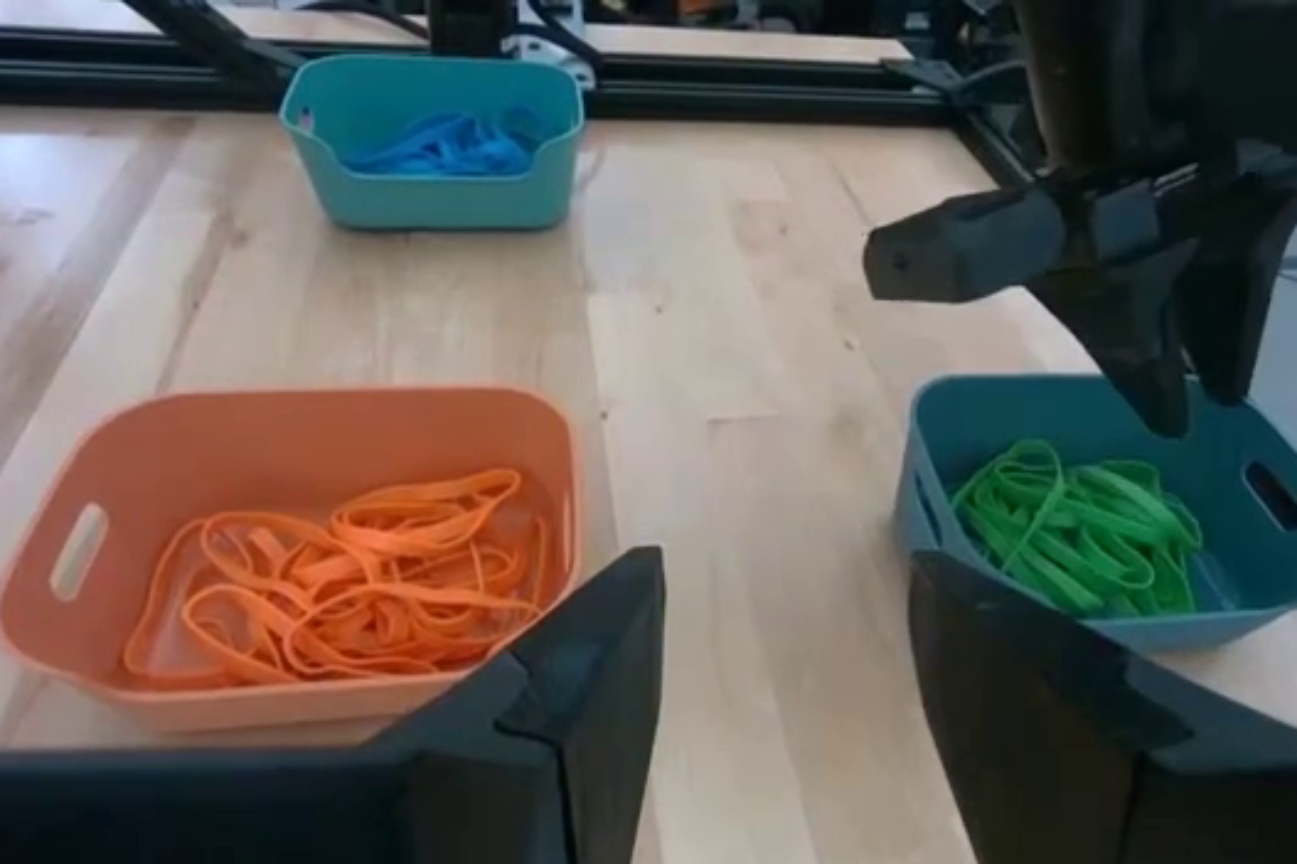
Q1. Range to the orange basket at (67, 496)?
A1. 235 mm from the camera.

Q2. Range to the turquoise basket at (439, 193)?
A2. 426 mm from the camera.

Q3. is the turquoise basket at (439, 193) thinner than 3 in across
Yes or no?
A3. No

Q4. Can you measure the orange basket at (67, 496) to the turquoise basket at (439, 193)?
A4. Somewhere around 248 mm.

